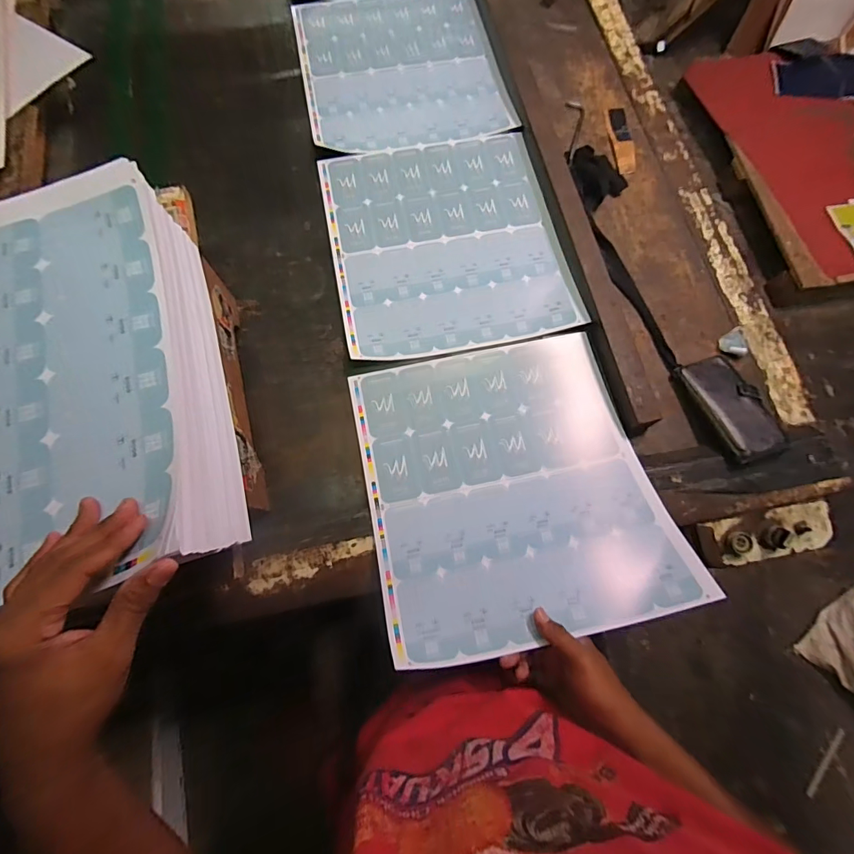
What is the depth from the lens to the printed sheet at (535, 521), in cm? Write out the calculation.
Opposite edges: (390, 653), (721, 587)
Actual span across the view ≈ 42.7 cm
Span in the image = sqrt((721 - 390)^2 + (653 - 587)^2) = 338 px
Focal length ≈ 440 px
Distance from the camera = focal length * actual span / span in the image = 440 * 42.7 / 338 = 55.6 cm
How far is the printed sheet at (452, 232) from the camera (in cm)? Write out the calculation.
Opposite edges: (333, 265), (554, 229)
Actual span across the view ≈ 35.9 cm
Span in the image = sqrt((554 - 333)^2 + (265 - 229)^2) = 224 px
Distance from the camera = focal length * actual span / span in the image = 440 * 35.9 / 224 = 70.5 cm
